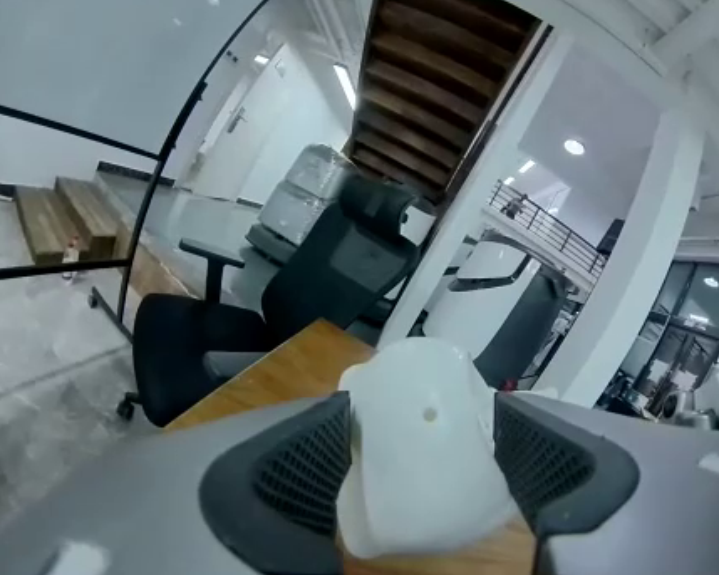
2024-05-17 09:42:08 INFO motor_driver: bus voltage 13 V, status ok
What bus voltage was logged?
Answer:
13 V
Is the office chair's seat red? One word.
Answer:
No
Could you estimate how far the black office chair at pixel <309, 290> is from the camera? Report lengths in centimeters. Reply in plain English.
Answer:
The black office chair at pixel <309, 290> is at a depth of 89 centimeters.
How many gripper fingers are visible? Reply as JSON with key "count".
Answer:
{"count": 2}
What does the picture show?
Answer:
A gripper with two dark, textured fingers is around a white object over a wooden surface, with a black office chair, a dark staircase and white pillars behind it.
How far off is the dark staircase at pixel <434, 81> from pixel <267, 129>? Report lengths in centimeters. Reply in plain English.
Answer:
The vector from pixel <267, 129> to the dark staircase at pixel <434, 81> has a length of 238 centimeters.
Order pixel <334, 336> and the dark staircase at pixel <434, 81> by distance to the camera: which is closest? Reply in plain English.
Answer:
Comparing pixel <334, 336> with the dark staircase at pixel <434, 81>, the nearer to the camera is pixel <334, 336>.
